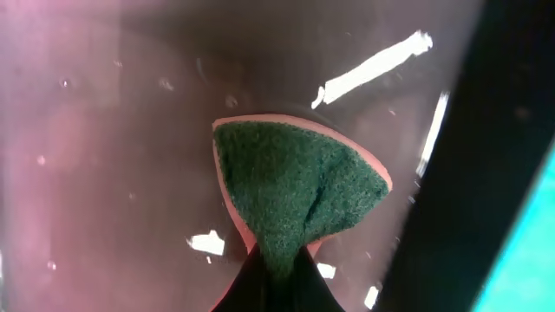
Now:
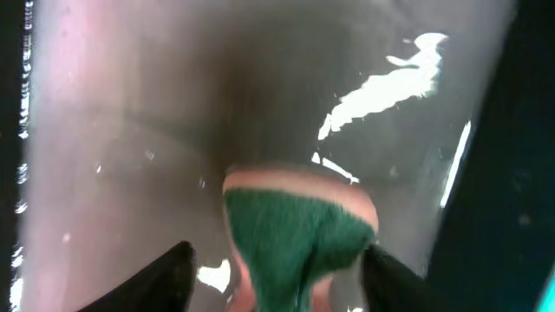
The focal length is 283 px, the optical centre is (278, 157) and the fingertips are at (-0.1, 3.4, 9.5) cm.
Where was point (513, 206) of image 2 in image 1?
[511, 102]
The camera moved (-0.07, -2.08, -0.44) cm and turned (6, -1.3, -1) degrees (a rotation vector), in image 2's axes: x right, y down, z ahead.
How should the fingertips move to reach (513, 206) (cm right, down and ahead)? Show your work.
Match in image 1: (511, 102)
Lens distortion: small
Without the rotation = (511, 102) rotated by (-6, 1.3, 1) degrees = (519, 136)
Disparity in y = 136 - 206 = -70 px
Pixels from centre = 136 - 157 = -21 px
Depth = (focal length * move down - pixels from centre * move ahead) / disparity = (283 * (-2.08) - (-21) * (-0.44)) / (-70) = (-588.64 - 9.24) / (-70) = -597.88 / (-70) = 8.5 cm
Right of the camera = (x - centre x) * depth / focal length = (513 - 278) * 8.5 / 283 = 7.1 cm
Down from the camera = (y - centre y) * depth / focal length = (206 - 157) * 8.5 / 283 = 1.5 cm
Offset = (right, down, depth) - fingertips = (7.1, 1.5, 8.5) - (-0.1, 3.4, 9.5) = (7.2, -1.9, -1.0) cm
Between the fingers? no
